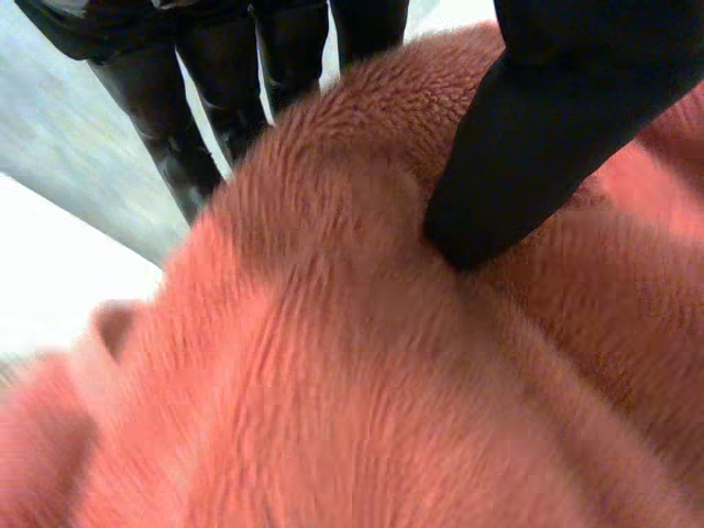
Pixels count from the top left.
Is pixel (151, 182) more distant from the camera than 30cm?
Yes
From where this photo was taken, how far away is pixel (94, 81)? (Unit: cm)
About 47.8cm
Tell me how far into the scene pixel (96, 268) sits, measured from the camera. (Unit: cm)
About 46.8cm
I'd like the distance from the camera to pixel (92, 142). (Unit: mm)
About 495mm
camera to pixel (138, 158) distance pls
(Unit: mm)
About 515mm
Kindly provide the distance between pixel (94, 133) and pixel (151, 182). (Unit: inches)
About 3.1in
